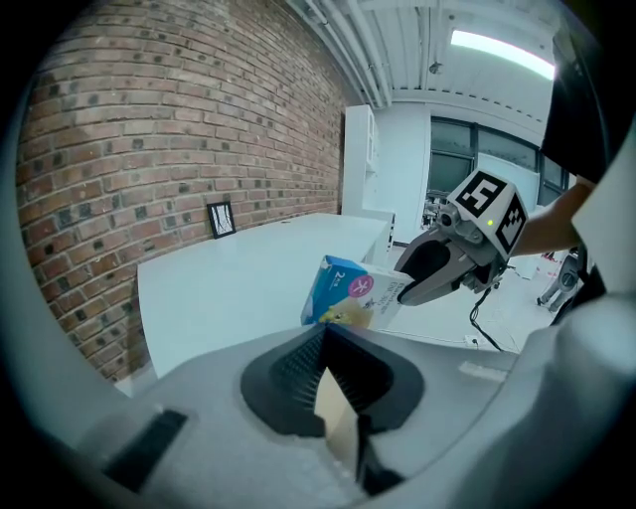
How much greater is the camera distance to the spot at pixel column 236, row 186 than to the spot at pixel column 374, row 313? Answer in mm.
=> Approx. 453mm.
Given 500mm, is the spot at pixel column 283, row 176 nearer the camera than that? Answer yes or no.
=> No.
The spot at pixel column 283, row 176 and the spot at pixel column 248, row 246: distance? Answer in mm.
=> Approx. 605mm.
